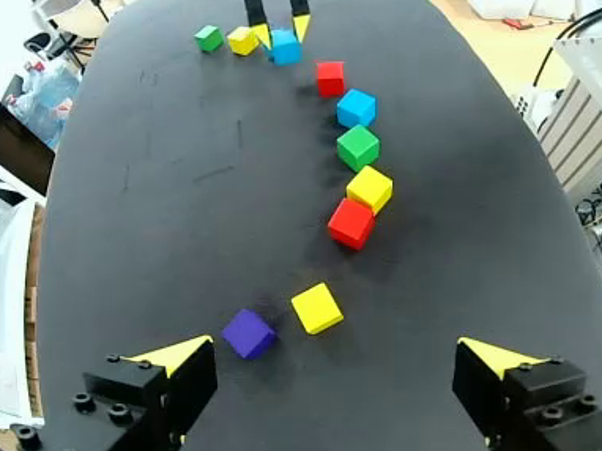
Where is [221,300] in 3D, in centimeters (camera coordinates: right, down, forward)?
(-7.7, 7.1, 30.6)

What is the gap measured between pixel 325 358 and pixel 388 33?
0.427m

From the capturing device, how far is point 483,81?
34.7 centimetres

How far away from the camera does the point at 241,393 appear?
268mm

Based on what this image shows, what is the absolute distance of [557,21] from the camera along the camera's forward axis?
54.23 inches

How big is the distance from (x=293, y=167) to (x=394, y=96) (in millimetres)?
149

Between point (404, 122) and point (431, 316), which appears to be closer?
point (431, 316)

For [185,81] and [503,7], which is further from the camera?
[503,7]

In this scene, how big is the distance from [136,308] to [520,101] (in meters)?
0.859

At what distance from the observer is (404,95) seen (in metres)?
0.358

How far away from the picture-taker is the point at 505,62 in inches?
51.05

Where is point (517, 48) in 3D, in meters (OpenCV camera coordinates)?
(1.148, -0.971, 1.323)

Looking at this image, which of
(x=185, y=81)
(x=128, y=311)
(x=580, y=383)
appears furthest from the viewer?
(x=185, y=81)

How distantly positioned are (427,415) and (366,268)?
0.143 m

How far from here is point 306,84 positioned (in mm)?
393

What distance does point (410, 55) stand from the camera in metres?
0.384

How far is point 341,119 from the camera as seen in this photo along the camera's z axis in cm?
34.7

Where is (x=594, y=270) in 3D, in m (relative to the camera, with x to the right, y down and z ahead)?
(0.294, 0.047, 0.235)

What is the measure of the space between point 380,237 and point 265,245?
110 mm

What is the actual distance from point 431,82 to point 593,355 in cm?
36.1

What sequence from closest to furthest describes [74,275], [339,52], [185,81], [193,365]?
[193,365] < [74,275] < [339,52] < [185,81]

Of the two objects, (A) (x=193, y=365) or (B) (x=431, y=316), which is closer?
(A) (x=193, y=365)

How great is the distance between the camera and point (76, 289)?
1.134 feet
